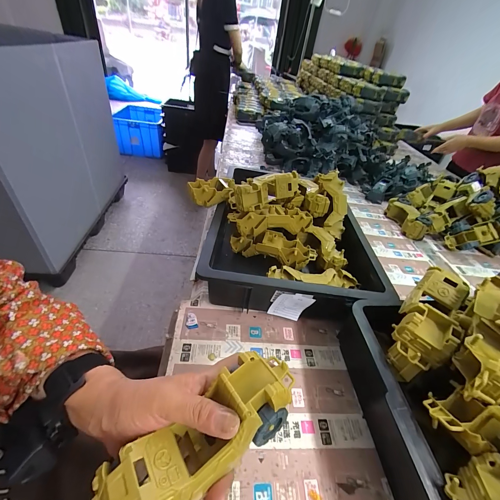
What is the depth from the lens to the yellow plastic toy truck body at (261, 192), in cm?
53.8
